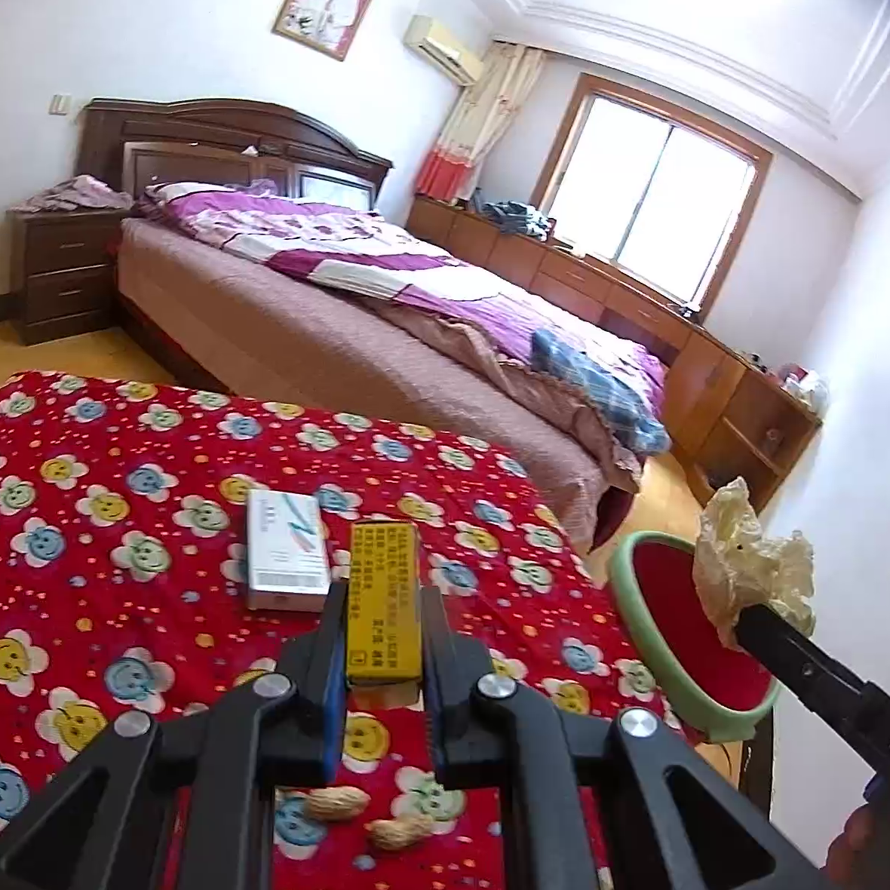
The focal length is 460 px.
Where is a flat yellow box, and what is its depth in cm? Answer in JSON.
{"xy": [383, 599], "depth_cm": 10.3}
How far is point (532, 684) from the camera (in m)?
0.274
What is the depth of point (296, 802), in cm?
17.6
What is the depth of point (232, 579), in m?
0.272
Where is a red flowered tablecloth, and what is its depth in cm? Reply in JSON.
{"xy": [42, 553], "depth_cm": 22.7}
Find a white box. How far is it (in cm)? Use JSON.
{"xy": [287, 549], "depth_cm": 28.4}
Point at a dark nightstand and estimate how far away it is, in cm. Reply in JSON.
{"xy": [69, 271], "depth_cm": 131.1}
